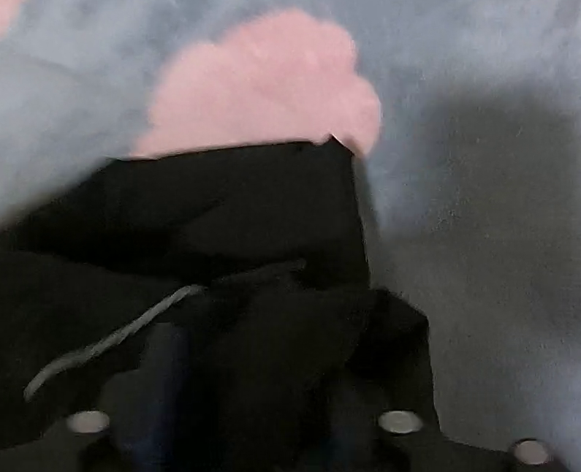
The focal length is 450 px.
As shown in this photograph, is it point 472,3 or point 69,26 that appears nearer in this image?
point 472,3

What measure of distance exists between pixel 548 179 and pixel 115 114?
0.879 ft

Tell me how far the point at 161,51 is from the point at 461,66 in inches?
7.60

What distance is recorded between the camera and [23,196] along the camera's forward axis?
0.303m

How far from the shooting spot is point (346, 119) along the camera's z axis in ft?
0.745

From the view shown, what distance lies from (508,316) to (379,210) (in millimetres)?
79

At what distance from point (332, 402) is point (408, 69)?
18.3 centimetres

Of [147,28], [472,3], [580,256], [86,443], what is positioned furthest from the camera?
[147,28]

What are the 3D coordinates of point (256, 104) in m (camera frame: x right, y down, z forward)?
(-0.018, -0.074, 0.248)

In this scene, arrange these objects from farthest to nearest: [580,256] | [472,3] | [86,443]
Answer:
[472,3]
[580,256]
[86,443]

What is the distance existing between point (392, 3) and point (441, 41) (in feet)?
0.123

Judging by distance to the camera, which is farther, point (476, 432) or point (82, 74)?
point (82, 74)

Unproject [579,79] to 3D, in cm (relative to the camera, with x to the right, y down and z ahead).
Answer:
(14.9, -7.7, 18.5)

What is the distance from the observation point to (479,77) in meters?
0.205

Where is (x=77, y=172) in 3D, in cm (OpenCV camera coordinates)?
(-14.6, -4.3, 28.5)

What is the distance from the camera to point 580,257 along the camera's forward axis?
177 mm

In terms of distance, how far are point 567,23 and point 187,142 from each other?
0.756 feet

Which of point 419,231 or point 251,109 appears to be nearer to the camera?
point 419,231

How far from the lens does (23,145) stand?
1.036 feet

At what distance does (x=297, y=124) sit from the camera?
237 mm

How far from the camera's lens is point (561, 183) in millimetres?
185

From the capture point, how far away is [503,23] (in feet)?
0.664

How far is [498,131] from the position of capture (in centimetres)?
19.9
